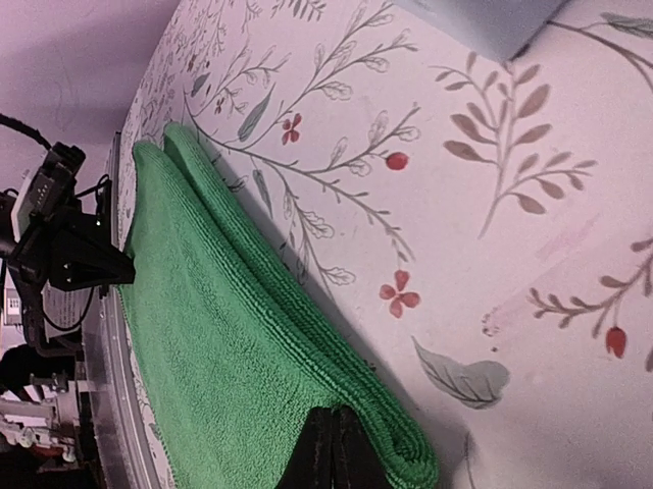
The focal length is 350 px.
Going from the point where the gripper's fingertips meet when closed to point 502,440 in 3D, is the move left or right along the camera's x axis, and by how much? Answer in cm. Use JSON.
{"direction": "right", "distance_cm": 4.1}

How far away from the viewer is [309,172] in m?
0.127

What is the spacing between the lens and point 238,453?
0.436 ft

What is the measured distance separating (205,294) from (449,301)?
0.408 ft

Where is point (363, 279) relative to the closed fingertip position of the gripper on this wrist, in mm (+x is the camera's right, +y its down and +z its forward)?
(9, -41, 11)

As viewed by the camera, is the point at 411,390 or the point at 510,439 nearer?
the point at 510,439

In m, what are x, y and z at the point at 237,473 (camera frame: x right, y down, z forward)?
(-0.042, 0.107, 0.132)

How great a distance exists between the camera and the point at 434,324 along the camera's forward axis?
8.6 centimetres

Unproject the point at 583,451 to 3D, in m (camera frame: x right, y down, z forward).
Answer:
(0.056, 0.047, 0.053)

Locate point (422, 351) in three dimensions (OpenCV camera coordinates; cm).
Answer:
(2.5, 2.9, 8.7)

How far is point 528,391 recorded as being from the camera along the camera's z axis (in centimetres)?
6.5

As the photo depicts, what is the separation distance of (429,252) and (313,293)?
0.151ft

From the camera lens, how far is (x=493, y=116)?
0.078m

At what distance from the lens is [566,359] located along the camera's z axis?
6.0 cm

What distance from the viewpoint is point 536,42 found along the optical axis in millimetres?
69

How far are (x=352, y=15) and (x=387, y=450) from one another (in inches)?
6.00

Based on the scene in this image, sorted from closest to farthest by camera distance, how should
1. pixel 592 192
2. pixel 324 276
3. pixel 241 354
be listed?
pixel 592 192, pixel 324 276, pixel 241 354

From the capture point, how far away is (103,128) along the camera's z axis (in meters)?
0.545

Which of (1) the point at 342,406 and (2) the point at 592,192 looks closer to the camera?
(2) the point at 592,192

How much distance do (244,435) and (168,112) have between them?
0.277 metres

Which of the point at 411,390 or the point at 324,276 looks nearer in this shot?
the point at 411,390

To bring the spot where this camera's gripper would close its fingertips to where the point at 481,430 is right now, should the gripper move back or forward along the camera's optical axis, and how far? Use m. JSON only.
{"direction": "back", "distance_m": 0.022}

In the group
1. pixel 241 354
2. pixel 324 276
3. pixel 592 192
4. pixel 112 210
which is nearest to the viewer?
pixel 592 192

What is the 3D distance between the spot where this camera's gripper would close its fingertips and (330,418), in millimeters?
11

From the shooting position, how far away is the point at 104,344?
0.429 meters

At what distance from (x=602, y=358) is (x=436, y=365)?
4.2 cm

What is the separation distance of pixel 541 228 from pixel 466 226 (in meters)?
0.019
